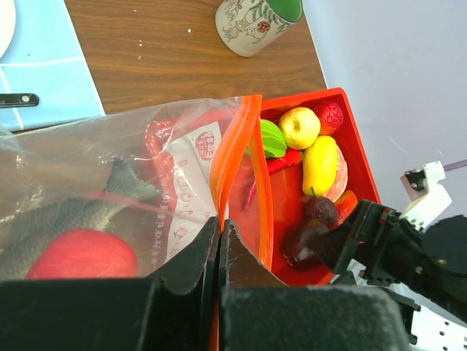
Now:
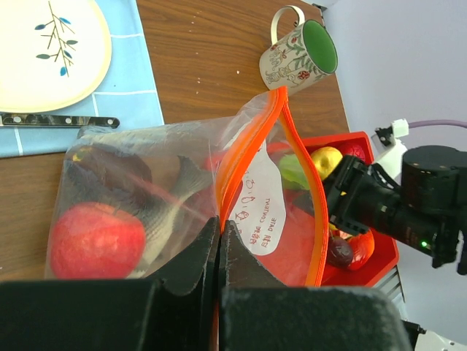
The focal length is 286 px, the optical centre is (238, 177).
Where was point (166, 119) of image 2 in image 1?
[101, 92]
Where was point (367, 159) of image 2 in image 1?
[345, 117]
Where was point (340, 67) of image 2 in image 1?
[314, 19]
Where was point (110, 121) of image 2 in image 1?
[26, 98]
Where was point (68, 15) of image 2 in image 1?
out of view
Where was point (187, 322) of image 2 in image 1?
on the gripper
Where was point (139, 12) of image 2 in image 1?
out of view
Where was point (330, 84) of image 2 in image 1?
[303, 39]
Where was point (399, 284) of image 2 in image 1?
hidden
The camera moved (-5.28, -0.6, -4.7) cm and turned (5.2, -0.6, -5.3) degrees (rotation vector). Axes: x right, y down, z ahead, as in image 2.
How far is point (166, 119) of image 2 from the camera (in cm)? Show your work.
Same point in image 1: (101, 92)
Lens distortion: small
Corrected for the turn = (101, 92) rotated by (-5.2, 0.6, 5.3) degrees = (115, 108)
Parallax in x = 115 - 166 = -51 px
Pixels from centre = 115 - 238 = -123 px
Depth = (focal length · move right - pixels from centre · move ahead) / parallax = (286 · (-5.28) - (-123) · (-4.7)) / (-51) = (-1510.08 - 578.1) / (-51) = -2088.18 / (-51) = 40.9 cm
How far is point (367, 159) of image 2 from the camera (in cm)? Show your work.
Same point in image 1: (345, 117)
Lens distortion: small
Corrected for the turn = (345, 117) rotated by (-5.2, 0.6, 5.3) degrees = (351, 154)
Parallax in x = 351 - 367 = -16 px
Pixels from centre = 351 - 238 = 113 px
Depth = (focal length · move right - pixels from centre · move ahead) / parallax = (286 · (-5.28) - 113 · (-4.7)) / (-16) = (-1510.08 - (-531.1)) / (-16) = -978.98 / (-16) = 61.2 cm
